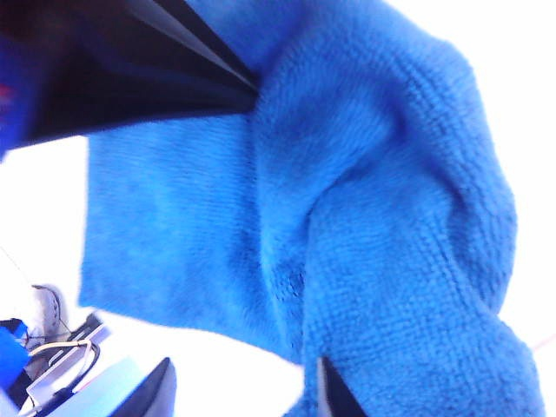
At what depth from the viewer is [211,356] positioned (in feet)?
0.623

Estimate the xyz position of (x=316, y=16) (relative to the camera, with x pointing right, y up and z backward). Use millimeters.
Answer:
(11, 60, -124)

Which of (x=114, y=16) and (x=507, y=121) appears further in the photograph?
(x=507, y=121)

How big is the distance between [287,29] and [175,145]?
2.53 inches

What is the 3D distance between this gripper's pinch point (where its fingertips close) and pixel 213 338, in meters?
0.099

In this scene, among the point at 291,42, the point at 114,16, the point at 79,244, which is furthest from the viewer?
the point at 79,244

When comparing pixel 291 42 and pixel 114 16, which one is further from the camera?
pixel 291 42

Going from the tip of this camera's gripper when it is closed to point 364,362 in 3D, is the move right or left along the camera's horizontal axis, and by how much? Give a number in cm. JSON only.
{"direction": "right", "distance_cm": 3.1}

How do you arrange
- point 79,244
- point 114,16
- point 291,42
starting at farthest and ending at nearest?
point 79,244 → point 291,42 → point 114,16

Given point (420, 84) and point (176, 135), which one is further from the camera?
point (176, 135)

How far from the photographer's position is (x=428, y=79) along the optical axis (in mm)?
113

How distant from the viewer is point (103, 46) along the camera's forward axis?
89mm

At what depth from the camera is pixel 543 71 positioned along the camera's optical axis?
0.479ft

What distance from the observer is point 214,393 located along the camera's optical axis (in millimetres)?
193

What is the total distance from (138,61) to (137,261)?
10.9 centimetres

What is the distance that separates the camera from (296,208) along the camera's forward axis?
135mm

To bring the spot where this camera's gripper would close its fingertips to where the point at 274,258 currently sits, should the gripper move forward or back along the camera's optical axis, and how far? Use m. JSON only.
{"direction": "forward", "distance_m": 0.054}

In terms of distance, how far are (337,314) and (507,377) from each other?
46mm

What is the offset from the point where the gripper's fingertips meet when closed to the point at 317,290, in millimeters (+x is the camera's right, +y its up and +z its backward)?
(19, 13, -19)

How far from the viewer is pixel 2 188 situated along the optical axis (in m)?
0.198

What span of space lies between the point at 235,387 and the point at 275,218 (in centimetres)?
9.8

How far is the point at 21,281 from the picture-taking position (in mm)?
202

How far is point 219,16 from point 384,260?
10.2cm

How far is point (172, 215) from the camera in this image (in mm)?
170

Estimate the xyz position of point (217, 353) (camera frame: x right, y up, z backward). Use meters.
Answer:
(-0.031, -0.070, -0.189)

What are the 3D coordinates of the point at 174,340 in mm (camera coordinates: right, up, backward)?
(-53, -64, -192)
